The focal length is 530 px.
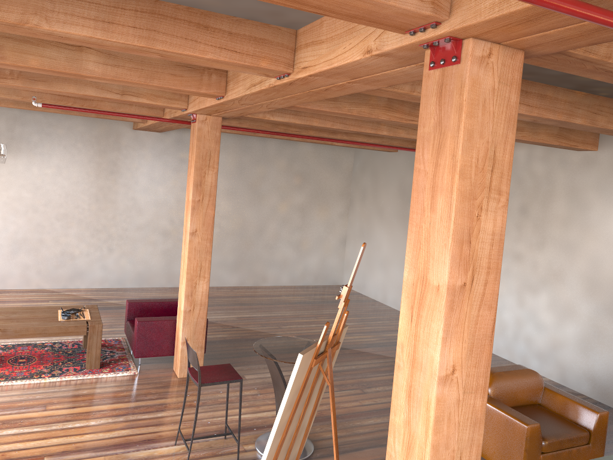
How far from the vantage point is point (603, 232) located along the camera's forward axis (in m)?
6.68

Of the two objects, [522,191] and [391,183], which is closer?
[522,191]

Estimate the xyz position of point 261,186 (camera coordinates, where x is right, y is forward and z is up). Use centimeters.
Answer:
(-96, 1143, 41)

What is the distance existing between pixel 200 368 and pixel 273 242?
6.99 m

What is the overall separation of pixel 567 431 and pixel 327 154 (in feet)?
26.8

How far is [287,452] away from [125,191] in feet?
26.3

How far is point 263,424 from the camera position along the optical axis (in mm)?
5244

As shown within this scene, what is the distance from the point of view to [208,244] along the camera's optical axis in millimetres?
6217

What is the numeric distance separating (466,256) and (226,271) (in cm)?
947

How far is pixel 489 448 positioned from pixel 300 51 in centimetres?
389

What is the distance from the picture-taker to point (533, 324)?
756 cm

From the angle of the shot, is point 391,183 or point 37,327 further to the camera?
point 391,183

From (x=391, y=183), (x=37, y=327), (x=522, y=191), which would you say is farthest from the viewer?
(x=391, y=183)

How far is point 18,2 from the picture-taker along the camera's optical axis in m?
2.67

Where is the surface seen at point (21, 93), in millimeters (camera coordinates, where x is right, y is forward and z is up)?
(-3520, 6544, 1386)

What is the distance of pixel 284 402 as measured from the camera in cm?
280

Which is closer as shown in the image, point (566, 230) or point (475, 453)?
point (475, 453)

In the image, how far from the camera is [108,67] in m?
4.23

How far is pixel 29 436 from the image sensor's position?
15.3 ft

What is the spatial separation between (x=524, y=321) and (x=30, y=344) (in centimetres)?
678

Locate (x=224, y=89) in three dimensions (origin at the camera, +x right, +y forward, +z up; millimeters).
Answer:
(-721, 4648, 1016)

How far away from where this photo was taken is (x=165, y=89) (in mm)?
4584

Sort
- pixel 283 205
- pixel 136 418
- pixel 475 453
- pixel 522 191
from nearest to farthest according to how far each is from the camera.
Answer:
pixel 475 453
pixel 136 418
pixel 522 191
pixel 283 205
